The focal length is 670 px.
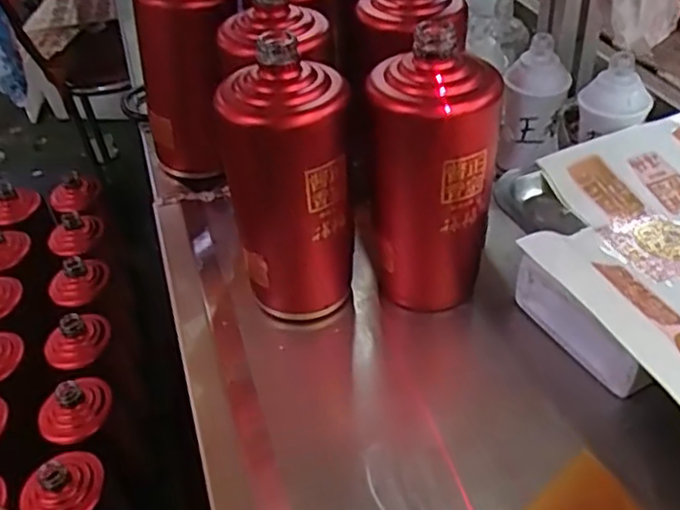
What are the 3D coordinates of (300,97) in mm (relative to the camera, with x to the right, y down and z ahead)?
(-23, -91, 385)

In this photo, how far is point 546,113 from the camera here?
0.571 meters

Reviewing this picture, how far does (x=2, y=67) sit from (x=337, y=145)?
97.4cm

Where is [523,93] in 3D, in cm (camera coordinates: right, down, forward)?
(15.3, -13.5, 56.0)

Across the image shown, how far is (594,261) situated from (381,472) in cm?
19.3

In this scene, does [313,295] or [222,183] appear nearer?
[313,295]

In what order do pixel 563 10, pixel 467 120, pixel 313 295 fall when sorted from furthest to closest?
pixel 563 10 > pixel 313 295 > pixel 467 120

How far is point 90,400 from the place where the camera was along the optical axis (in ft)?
2.234

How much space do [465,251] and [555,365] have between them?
97 mm

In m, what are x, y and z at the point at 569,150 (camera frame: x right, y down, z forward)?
(0.176, -0.080, 0.512)

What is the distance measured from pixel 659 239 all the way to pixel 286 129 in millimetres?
267

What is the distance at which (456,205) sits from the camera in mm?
422

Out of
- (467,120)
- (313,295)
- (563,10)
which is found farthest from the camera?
(563,10)

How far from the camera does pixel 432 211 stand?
1.394ft

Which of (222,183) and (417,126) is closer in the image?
(417,126)

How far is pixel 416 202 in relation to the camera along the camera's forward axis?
424 millimetres

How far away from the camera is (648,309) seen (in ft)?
1.305

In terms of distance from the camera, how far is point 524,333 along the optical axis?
0.473 meters

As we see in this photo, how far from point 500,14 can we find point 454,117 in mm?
283

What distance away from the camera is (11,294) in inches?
31.67

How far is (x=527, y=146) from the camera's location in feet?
1.930

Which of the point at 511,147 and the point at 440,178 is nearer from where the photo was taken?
the point at 440,178

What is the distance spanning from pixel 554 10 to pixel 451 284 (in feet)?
0.841
